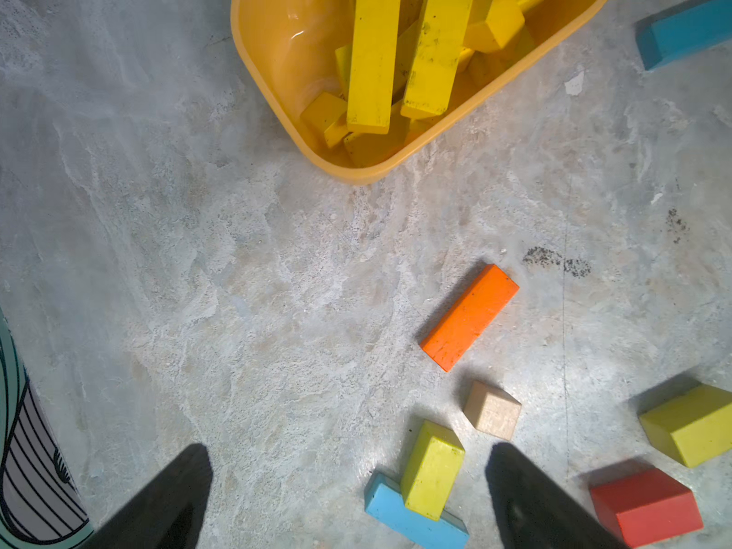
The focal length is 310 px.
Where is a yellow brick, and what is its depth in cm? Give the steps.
Pixel: (376, 18)
Endpoints: (351, 63), (393, 67)
Apparent size = sqrt((393 - 351)**2 + (67 - 63)**2) = 42 px
True size ~ 2.8 cm
Distance = focal length * true size / apparent size = 310 * 2.8 / 42 = 20.7 cm
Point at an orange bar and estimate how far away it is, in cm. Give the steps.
Pixel: (492, 290)
Endpoints: (432, 359), (505, 274)
Apparent size = sqrt((505 - 432)**2 + (359 - 274)**2) = 112 px
True size ~ 8.8 cm
Distance = focal length * true size / apparent size = 310 * 8.8 / 112 = 24.4 cm
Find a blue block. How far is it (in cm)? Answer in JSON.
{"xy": [715, 21], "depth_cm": 23.9}
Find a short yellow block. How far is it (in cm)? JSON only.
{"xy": [437, 454], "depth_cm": 23.9}
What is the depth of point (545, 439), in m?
0.264
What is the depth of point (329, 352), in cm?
27.1
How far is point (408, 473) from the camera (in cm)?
25.6
